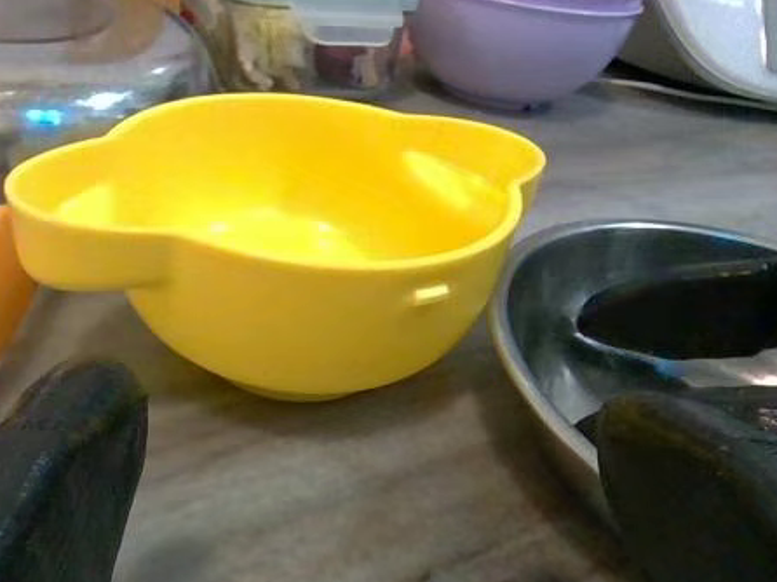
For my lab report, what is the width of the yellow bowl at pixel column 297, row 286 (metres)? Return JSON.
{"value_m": 0.107}

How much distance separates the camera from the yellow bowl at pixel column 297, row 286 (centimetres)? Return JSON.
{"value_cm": 14.4}

